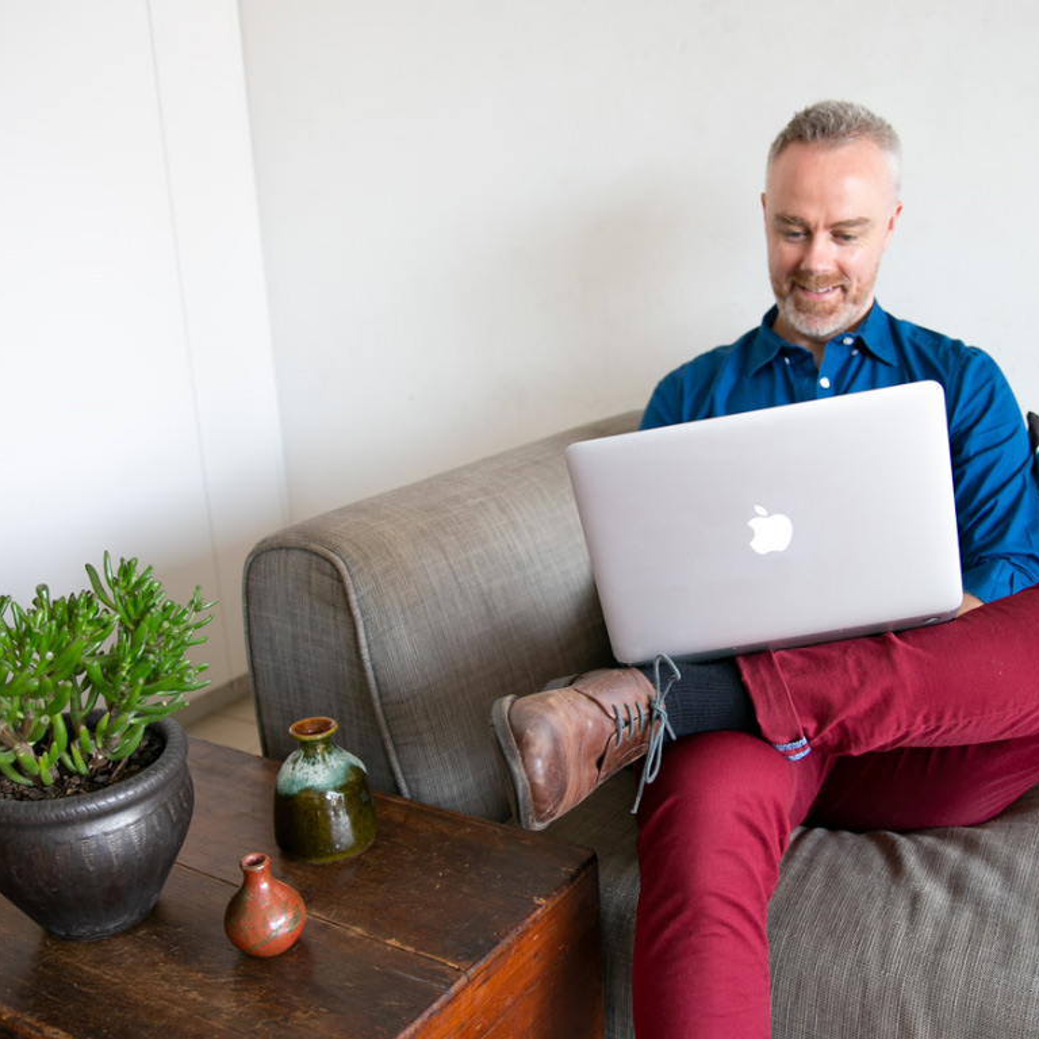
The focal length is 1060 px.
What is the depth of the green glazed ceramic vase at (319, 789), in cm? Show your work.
Edges: (325, 716), (325, 862)
True span ≈ 15.2 cm
Span in pixels = 862 - 716 = 146 px
Distance = focal length * true span / span in pixels = 1060 * 15.2 / 146 = 110.4 cm
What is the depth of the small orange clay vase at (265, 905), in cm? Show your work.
Edges: (263, 852), (263, 958)
True span ≈ 9.4 cm
Span in pixels = 958 - 852 = 106 px
Distance = focal length * true span / span in pixels = 1060 * 9.4 / 106 = 94.0 cm
